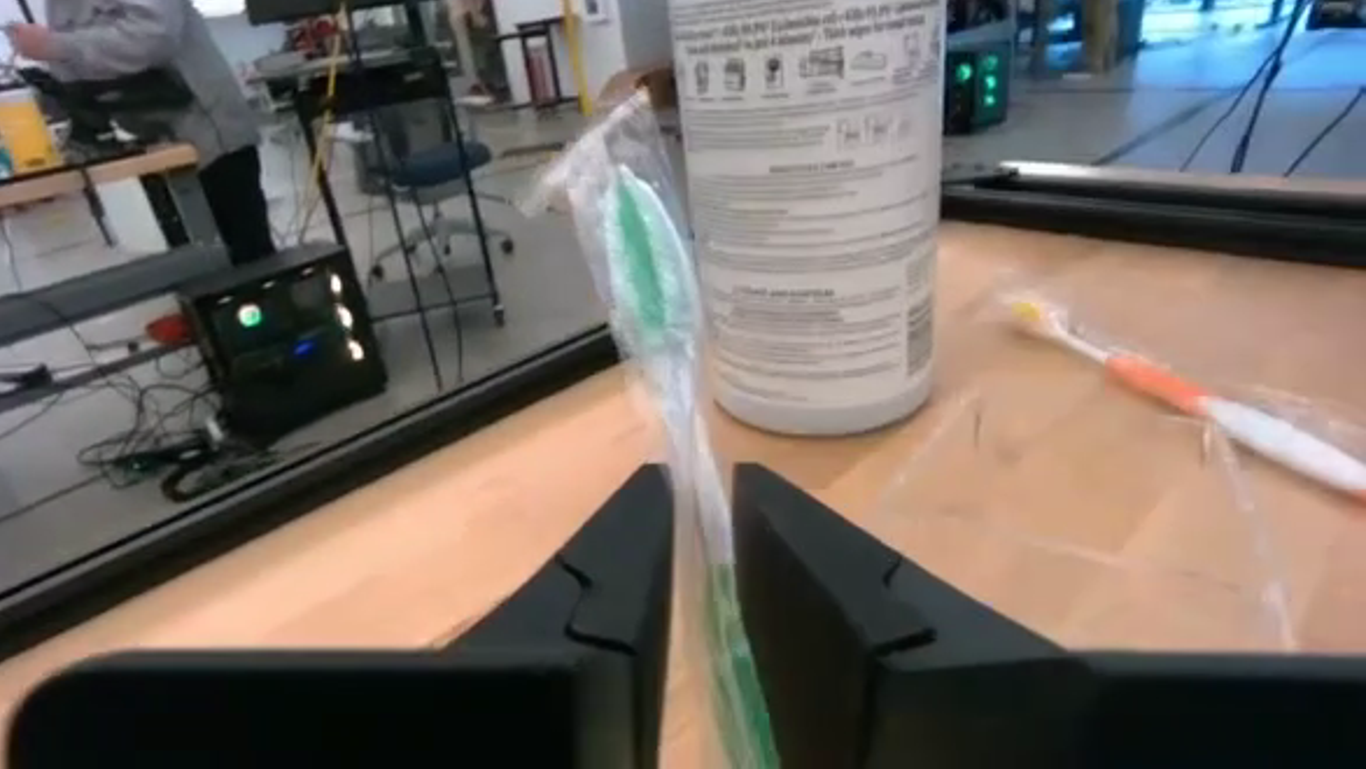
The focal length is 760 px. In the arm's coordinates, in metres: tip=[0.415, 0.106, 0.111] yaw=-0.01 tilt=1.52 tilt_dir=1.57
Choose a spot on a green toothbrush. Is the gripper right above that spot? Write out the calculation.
Green toothbrush: pixel (644, 245)
Going straight down, the gripper lands at: (696, 488)
Offset right in the picture ≈ -0.004 m
Offset up in the picture ≈ 0.018 m
Picture right, in the arm's axes = (cos(yaw), sin(yaw)) = (cos(-0.01), sin(-0.01)) = (1.000, -0.010)
Picture up, in the arm's axes = (-sin(yaw), cos(yaw)) = (0.010, 1.000)
Move = offset right × picture right + offset up × picture up = -0.004 × (1.000, -0.010) + 0.018 × (0.010, 1.000) = (-0.004, 0.018) m
Target = tip + move = (0.415, 0.106) + (-0.004, 0.018) = (0.411, 0.124) m
Distance to move = √((-0.004)² + 0.018²) = 0.018 m
Lined up (within 0.02 m)? 0.018 < 0.02, so yes
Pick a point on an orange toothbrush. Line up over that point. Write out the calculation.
Orange toothbrush: pixel (1180, 392)
Going straight down, the gripper lands at: (696, 488)
Offset right in the picture ≈ 0.212 m
Offset up in the picture ≈ 0.190 m
Picture right, in the arm's axes = (cos(yaw), sin(yaw)) = (cos(-0.01), sin(-0.01)) = (1.000, -0.010)
Picture up, in the arm's axes = (-sin(yaw), cos(yaw)) = (0.010, 1.000)
Move = offset right × picture right + offset up × picture up = 0.212 × (1.000, -0.010) + 0.190 × (0.010, 1.000) = (0.214, 0.188) m
Target = tip + move = (0.415, 0.106) + (0.214, 0.188) = (0.629, 0.294) m
Distance to move = √(0.214² + 0.188²) = 0.285 m
Already lined up (within 0.02 m)? 0.285 ≥ 0.02, so no
